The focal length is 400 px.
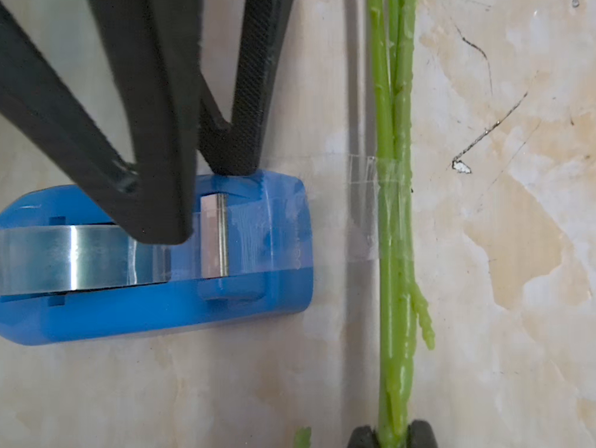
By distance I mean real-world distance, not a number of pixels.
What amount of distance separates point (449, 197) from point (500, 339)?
5.0 cm

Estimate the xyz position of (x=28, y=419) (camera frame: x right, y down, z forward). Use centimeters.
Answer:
(-13.7, 9.7, 24.4)

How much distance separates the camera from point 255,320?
0.18 metres

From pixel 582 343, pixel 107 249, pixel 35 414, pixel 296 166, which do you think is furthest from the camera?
pixel 35 414

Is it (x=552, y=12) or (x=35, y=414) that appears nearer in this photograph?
(x=552, y=12)

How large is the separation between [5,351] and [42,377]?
0.03 m

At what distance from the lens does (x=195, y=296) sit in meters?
0.15

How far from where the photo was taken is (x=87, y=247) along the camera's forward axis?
5.86 inches

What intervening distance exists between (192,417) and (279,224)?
0.10 m

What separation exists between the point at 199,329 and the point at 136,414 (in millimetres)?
54

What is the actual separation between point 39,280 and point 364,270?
10.7 cm

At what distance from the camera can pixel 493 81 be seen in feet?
0.44

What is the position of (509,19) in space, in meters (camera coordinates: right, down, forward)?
(0.078, -0.070, 0.132)

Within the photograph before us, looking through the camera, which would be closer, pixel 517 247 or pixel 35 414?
pixel 517 247

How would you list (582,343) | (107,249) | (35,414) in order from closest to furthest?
(582,343), (107,249), (35,414)

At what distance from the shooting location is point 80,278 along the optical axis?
0.15 meters

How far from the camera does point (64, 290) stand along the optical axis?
0.486 feet

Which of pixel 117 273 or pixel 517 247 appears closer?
pixel 517 247

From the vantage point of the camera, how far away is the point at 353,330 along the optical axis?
0.15 metres

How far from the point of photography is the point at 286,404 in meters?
0.16

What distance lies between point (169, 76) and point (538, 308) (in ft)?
0.40

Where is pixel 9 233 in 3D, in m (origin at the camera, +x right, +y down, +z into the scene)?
(-0.093, 0.003, 0.155)

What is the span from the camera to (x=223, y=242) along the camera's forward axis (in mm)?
134
